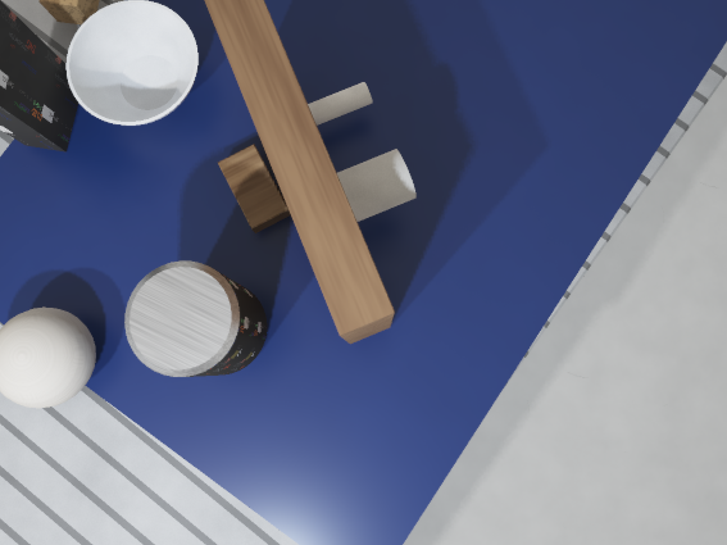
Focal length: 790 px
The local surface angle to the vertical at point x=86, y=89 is 25 deg.
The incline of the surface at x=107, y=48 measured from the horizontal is 59 deg.
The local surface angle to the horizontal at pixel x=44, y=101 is 90 deg.
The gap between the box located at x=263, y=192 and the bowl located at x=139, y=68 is 0.048 meters.
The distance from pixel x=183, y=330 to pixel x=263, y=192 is 0.147 meters.
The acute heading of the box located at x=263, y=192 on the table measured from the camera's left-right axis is 62 deg.
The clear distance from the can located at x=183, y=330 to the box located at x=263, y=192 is 0.039 meters.
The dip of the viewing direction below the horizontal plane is 83 deg.
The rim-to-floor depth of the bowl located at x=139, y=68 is 0.042 meters.
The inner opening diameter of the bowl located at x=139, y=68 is 0.089 meters.
